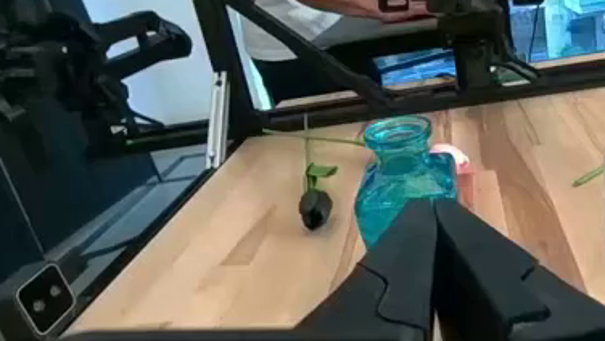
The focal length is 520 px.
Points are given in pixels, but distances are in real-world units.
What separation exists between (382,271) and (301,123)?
74.5cm

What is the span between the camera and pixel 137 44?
103.1cm

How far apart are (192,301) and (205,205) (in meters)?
0.191

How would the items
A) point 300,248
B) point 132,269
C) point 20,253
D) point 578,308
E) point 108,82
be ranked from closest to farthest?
point 578,308 < point 300,248 < point 132,269 < point 108,82 < point 20,253

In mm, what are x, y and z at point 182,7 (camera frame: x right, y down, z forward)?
(-758, -1053, 3453)

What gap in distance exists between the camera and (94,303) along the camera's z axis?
1.631 feet

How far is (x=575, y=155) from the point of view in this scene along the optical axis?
1.686 feet

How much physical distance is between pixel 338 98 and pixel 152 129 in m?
0.318

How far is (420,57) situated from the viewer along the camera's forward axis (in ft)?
3.666

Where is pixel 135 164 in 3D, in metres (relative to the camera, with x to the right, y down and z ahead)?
(-0.965, -0.041, 3.290)

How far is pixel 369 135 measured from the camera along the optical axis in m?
0.345

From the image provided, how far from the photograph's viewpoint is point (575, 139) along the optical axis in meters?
0.545

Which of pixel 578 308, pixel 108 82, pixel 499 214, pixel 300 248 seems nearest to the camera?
pixel 578 308

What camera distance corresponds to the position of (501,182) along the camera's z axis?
1.647ft

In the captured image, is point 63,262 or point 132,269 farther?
point 132,269

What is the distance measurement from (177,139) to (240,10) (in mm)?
250

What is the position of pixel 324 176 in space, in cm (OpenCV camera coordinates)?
(2.7, 0.6, 61.0)

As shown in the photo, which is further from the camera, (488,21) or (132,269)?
(488,21)

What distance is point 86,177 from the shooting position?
283.9 centimetres

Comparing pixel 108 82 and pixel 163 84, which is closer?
pixel 108 82

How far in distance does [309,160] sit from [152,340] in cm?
64.9

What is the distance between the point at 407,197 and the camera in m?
0.329

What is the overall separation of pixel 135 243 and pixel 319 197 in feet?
0.673
